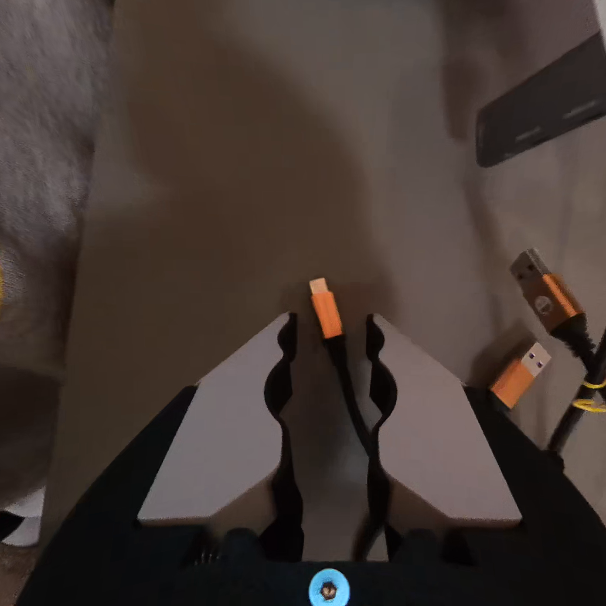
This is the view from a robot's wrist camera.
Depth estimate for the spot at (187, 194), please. 17.9 centimetres
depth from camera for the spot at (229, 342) 16.5 centimetres
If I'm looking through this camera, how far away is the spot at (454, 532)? 5.6 centimetres
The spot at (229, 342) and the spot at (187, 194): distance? 7.3 centimetres
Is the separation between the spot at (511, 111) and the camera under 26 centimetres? Yep
